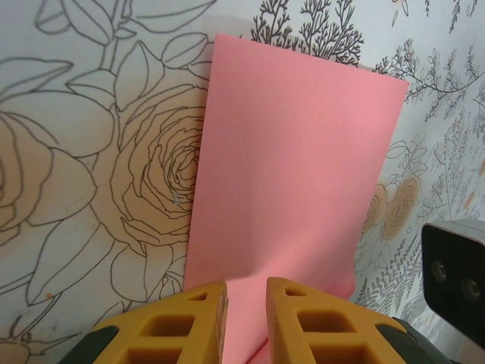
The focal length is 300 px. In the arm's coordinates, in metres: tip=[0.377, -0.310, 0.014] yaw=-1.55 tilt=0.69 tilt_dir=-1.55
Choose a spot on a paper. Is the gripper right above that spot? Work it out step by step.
Paper: at (298, 125)
Going straight down, the gripper lands at: (238, 287)
Gap right in the image ≈ 0.022 m
Gap up in the image ≈ 0.050 m
Image right, in the arm's axes = (cos(yaw), sin(yaw)) = (cos(-1.55), sin(-1.55)) = (0.021, -1.000)
Image up, in the arm's axes = (-sin(yaw), cos(yaw)) = (1.000, 0.021)
Move = gap right * image right + gap up * image up = 0.022 * (0.021, -1.000) + 0.050 * (1.000, 0.021) = (0.050, -0.021) m
Goal = tip + move = (0.377, -0.310) + (0.050, -0.021) = (0.427, -0.331) m
Distance to move = sqrt(0.050^2 + (-0.021)^2) = 0.054 m
Lined up (within 0.02 m)? 0.054 >= 0.02, so no
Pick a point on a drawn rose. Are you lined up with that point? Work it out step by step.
Drawn rose: at (402, 205)
Going straight down, the gripper lands at: (238, 287)
Gap right in the image ≈ 0.121 m
Gap up in the image ≈ -0.016 m, ignoring height (the point only appears above the landing spot because of the viewpoint)
Image right, in the arm's axes = (cos(yaw), sin(yaw)) = (cos(-1.55), sin(-1.55)) = (0.021, -1.000)
Image up, in the arm's axes = (-sin(yaw), cos(yaw)) = (1.000, 0.021)
Move = gap right * image right + gap up * image up = 0.121 * (0.021, -1.000) + (-0.016) * (1.000, 0.021) = (-0.013, -0.121) m
Goal = tip + move = (0.377, -0.310) + (-0.013, -0.121) = (0.364, -0.431) m
Distance to move = sqrt((-0.013)^2 + (-0.121)^2) = 0.122 m
Lined up (within 0.02 m)? 0.122 >= 0.02, so no
